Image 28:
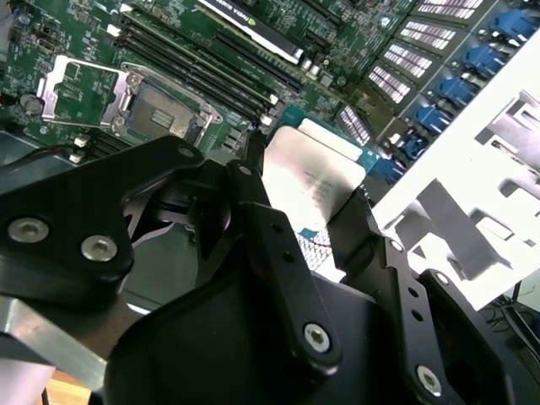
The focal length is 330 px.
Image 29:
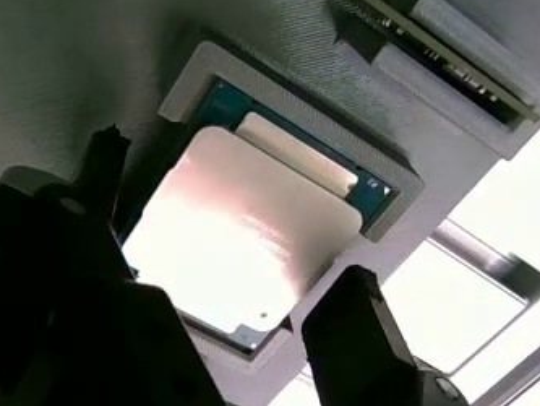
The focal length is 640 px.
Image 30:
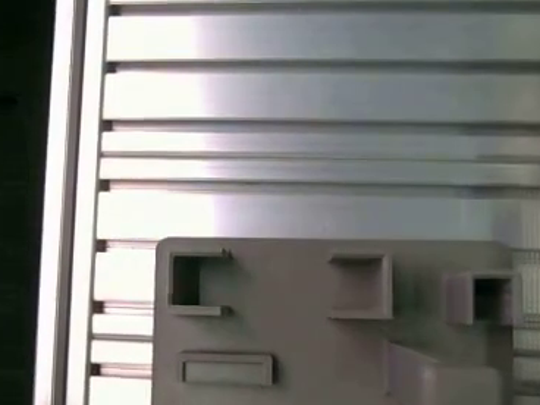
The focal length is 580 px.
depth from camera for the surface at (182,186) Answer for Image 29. I'd estimate 13.5 cm.
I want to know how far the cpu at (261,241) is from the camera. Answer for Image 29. It's 14.3 cm away.
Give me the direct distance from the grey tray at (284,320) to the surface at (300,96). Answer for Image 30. Roughly 14.3 cm.
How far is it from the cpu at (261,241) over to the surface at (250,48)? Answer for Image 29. approx 4.1 cm
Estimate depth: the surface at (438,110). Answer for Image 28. Approximately 20.5 cm.
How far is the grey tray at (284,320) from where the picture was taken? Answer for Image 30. Its depth is about 35.2 cm.
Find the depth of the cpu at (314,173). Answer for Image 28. Maybe 15.2 cm.
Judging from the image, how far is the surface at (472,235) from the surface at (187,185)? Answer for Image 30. I get 18.0 cm.
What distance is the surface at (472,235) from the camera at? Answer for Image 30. 36.2 cm or so.
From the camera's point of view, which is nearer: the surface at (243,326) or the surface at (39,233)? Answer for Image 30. The surface at (243,326) is closer to the camera.
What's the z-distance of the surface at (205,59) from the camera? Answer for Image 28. Somewhere near 29.7 cm.
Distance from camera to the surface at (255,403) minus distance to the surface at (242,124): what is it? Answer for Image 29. Approximately 5.2 cm.
